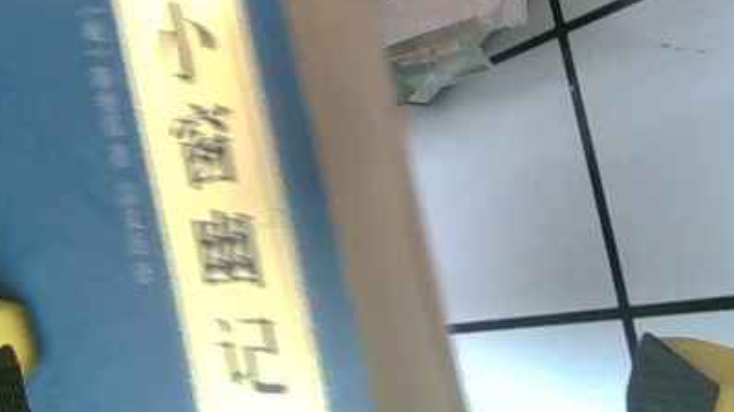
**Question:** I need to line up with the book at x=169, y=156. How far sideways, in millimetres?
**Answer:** For the book at x=169, y=156: 28 millimetres to the left.

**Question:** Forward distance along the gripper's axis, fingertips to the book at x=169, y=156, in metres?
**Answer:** 0.047 metres in the pointing direction.

